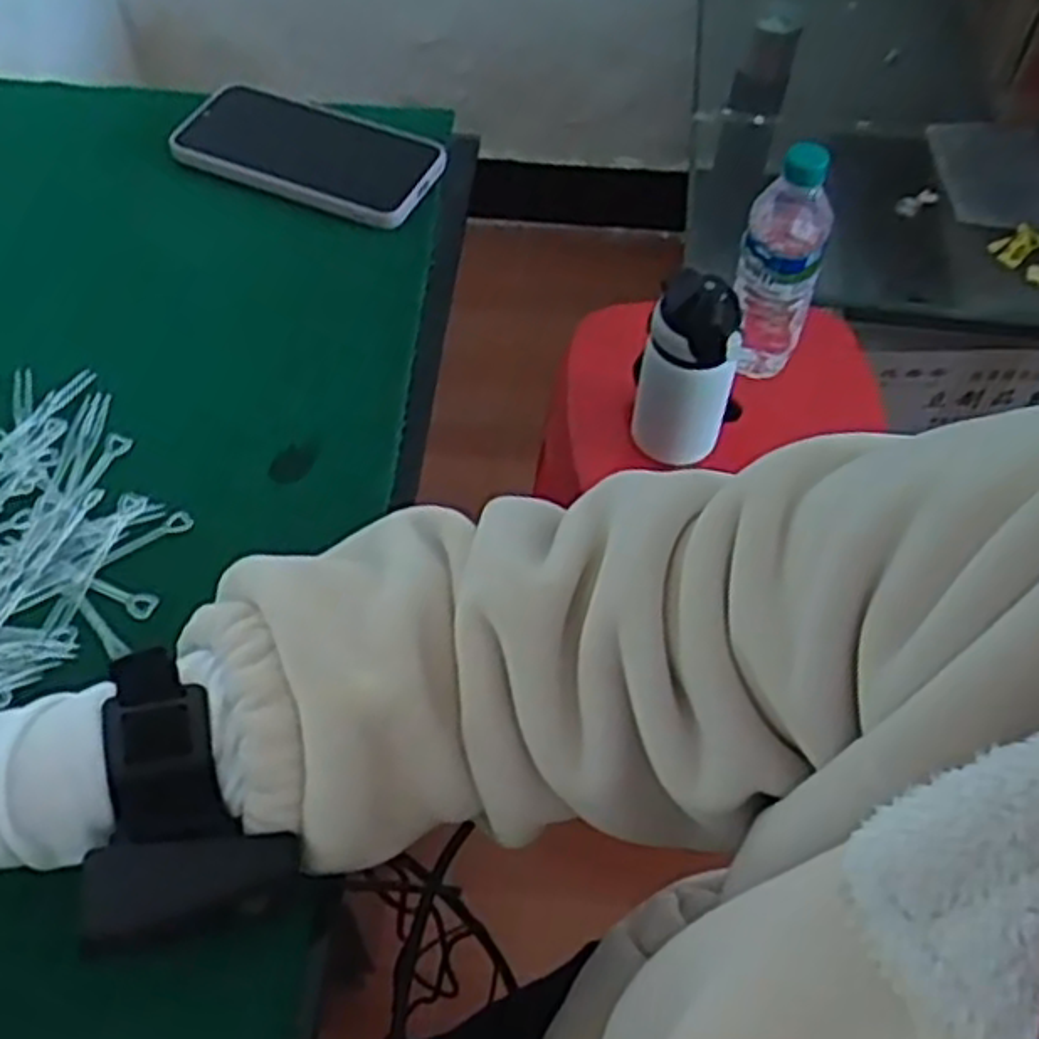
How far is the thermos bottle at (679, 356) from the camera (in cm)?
86.6
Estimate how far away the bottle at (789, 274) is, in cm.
89.0
